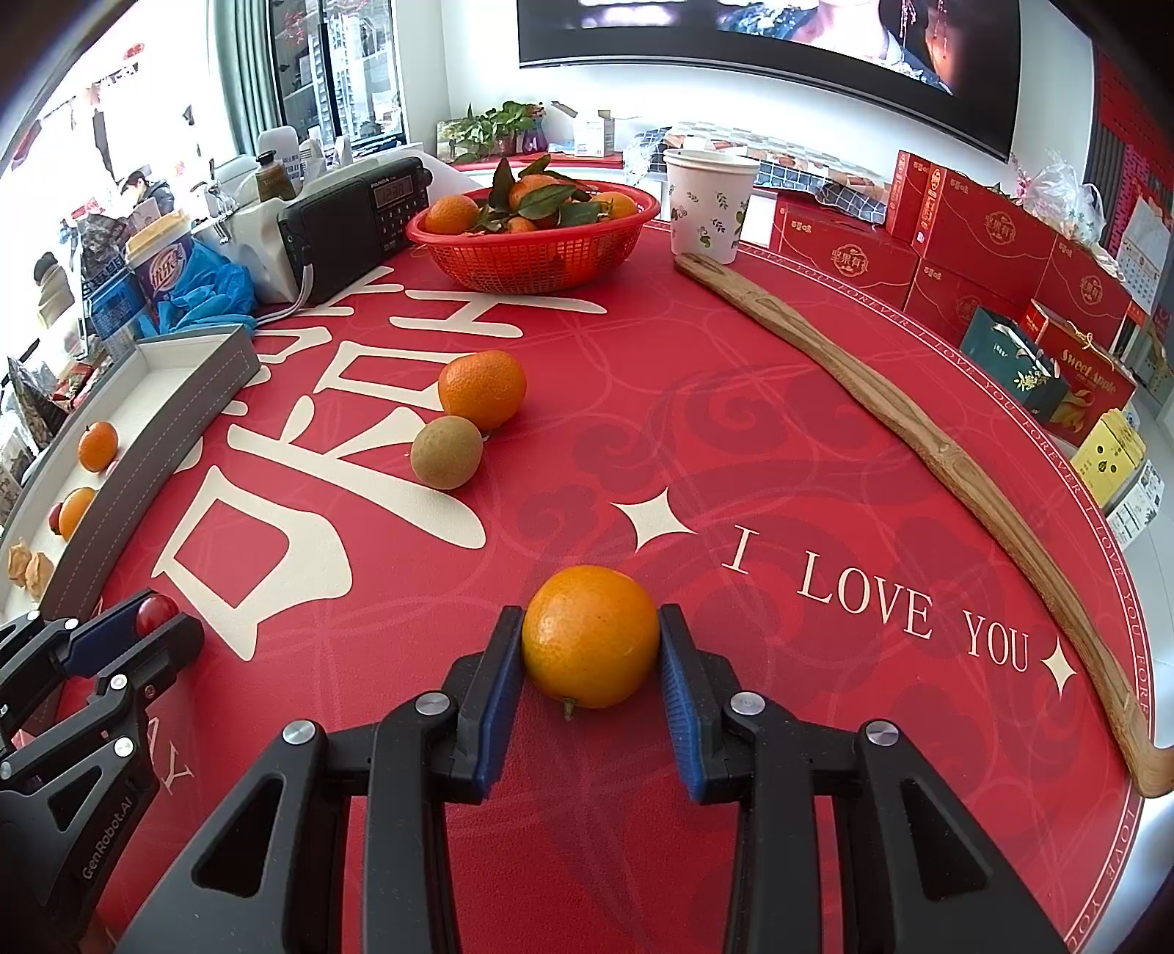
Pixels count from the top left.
<question>Which way in the image should the paper cup be dragged so it ends up nearer the black radio, right or left?
[A] right [B] left</question>
<answer>[B]</answer>
<question>If a tape measure were stretched from the paper cup to the black radio, which way would it unroll in the image, left or right?
[A] left [B] right</question>
<answer>[A]</answer>
<question>Under the rule 'ignore the kiwi unless it is the nearer of it and the orange at pixel 588,627 to the lens', is the kiwi ignored?
[A] yes [B] no</question>
<answer>[A]</answer>
<question>To crop the kiwi out of the photo while keeping the orange at pixel 588,627, which edge should you trim from: bottom or top?
[A] top [B] bottom</question>
<answer>[A]</answer>
<question>If the paper cup and the kiwi were slid sideways until both sat on one line of sight from the camera, which would block the view of the other, the kiwi or the paper cup?
[A] the kiwi [B] the paper cup</question>
<answer>[A]</answer>
<question>Suppose a laser rangefinder on the camera measures both. Which reflection returns sooner, the orange at pixel 588,627 or the paper cup?
[A] the paper cup [B] the orange</question>
<answer>[B]</answer>
